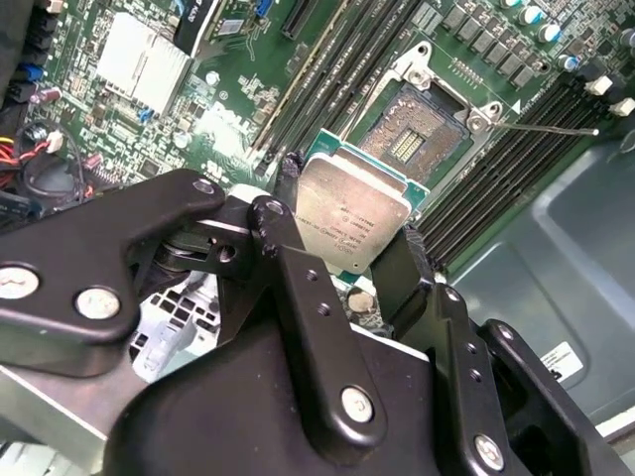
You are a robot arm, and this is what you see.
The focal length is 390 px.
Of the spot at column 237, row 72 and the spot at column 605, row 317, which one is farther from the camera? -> The spot at column 237, row 72
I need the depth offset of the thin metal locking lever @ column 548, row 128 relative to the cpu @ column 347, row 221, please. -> 85 millimetres
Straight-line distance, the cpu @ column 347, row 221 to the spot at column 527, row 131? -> 158 millimetres
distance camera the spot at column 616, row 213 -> 203 millimetres
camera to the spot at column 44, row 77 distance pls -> 243 millimetres
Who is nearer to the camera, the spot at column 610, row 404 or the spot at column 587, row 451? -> The spot at column 587, row 451
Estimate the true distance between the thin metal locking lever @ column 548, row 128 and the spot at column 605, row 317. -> 117 millimetres
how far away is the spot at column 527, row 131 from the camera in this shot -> 236 millimetres
